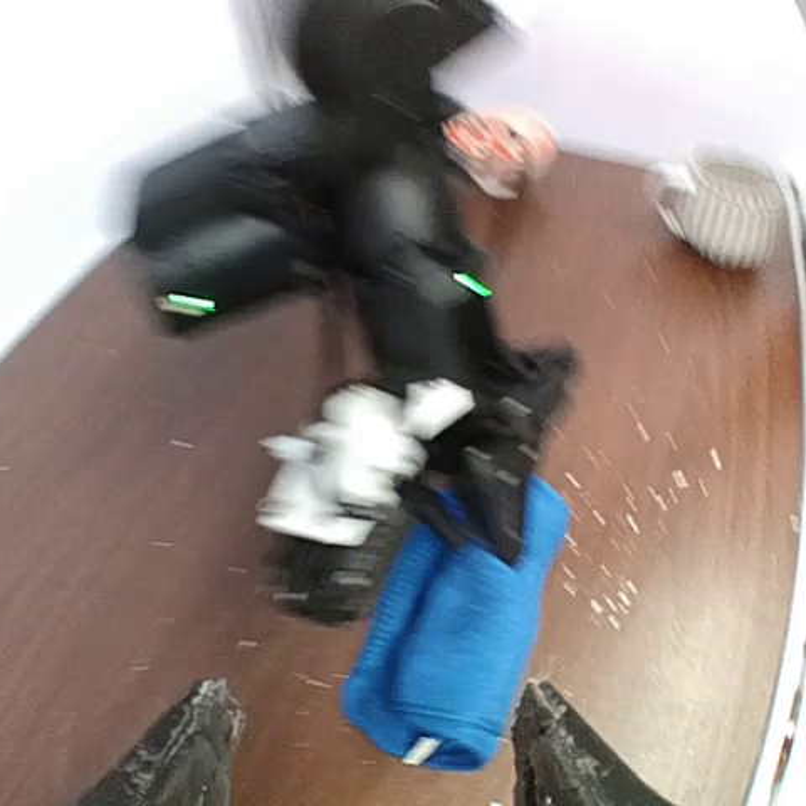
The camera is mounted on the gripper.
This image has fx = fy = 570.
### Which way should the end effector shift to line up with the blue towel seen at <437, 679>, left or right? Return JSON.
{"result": "right"}

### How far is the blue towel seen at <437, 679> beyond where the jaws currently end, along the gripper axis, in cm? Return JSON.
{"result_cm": 9.3}

